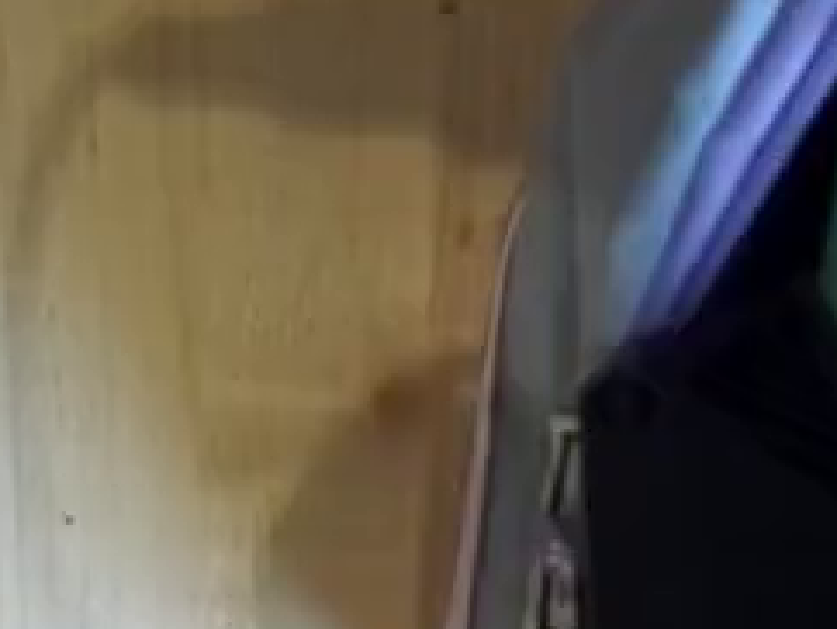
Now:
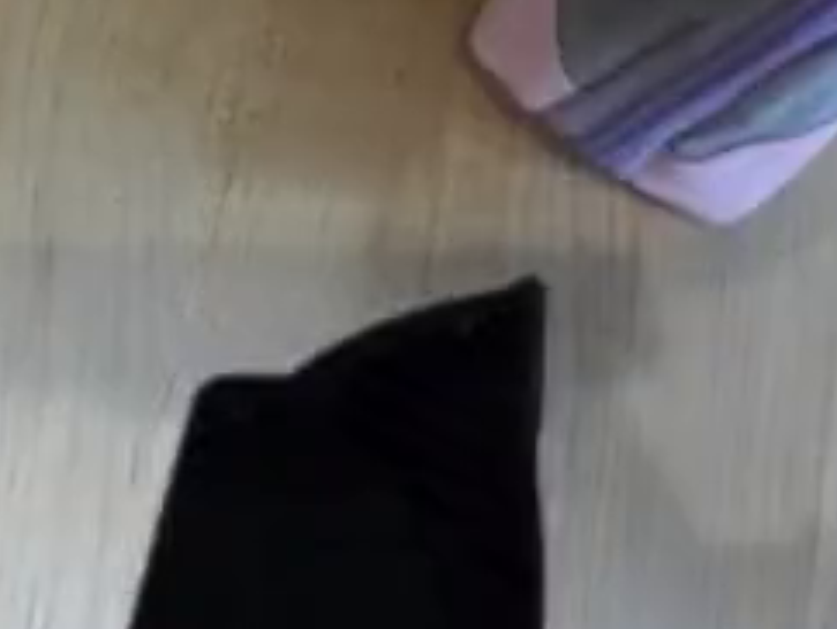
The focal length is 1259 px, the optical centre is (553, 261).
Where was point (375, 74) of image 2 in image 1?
out of view
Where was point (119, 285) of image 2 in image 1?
out of view
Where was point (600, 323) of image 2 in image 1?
out of view
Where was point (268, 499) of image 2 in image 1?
on the gripper
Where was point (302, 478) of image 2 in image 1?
on the gripper
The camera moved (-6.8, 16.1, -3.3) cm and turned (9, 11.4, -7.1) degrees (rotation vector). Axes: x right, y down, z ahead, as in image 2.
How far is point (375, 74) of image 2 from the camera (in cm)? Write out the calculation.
Match in image 1: out of view, so can't triangulate
Estimated depth ~ 25.7 cm
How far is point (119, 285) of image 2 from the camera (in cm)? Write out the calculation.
Match in image 1: out of view, so can't triangulate
Estimated depth ~ 24.2 cm
